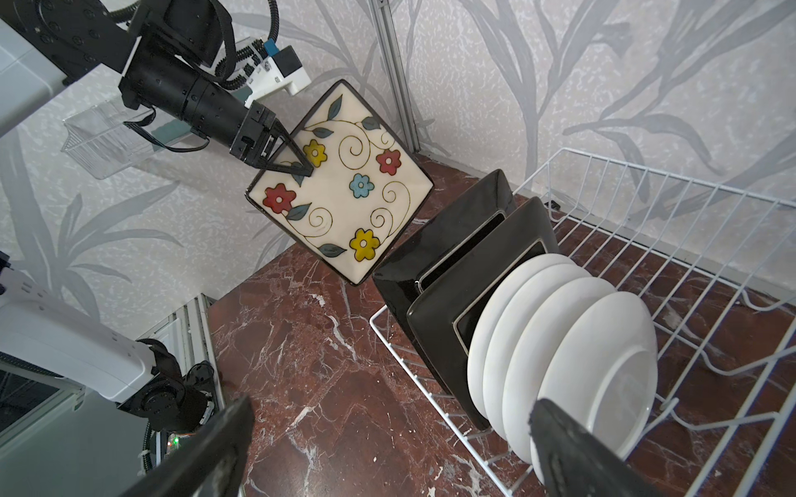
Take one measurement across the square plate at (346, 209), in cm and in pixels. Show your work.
True size ≈ 21.3 cm
Opposite edges: (299, 241), (390, 129)
Size in pixels = √((390 - 299)² + (241 - 129)²) = 144 px
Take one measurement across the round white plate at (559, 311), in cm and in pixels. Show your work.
True size ≈ 16.7 cm
Opposite edges: (506, 438), (585, 277)
Size in pixels = √((585 - 506)² + (438 - 277)²) = 179 px
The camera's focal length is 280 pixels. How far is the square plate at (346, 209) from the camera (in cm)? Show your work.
Distance from the camera = focal length × true size / size in pixels = 280 × 21.3 / 144 = 41.4 cm
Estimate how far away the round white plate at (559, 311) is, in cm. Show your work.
Distance from the camera = focal length × true size / size in pixels = 280 × 16.7 / 179 = 26.1 cm
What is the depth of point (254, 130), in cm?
33.0
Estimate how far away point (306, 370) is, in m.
0.506
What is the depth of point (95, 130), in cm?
45.8
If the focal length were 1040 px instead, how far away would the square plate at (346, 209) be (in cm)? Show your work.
Distance from the camera = focal length × true size / size in pixels = 1040 × 21.3 / 144 = 153.8 cm
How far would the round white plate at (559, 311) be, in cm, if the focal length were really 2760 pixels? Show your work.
Distance from the camera = focal length × true size / size in pixels = 2760 × 16.7 / 179 = 257.5 cm
